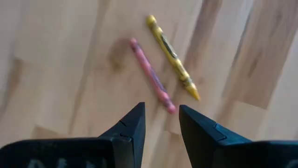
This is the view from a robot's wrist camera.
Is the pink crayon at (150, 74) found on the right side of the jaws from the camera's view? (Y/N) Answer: N
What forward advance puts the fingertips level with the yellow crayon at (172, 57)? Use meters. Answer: 0.052
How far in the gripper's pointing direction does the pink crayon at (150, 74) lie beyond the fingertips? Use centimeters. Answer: 4.7
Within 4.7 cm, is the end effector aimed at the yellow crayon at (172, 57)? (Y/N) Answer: Y
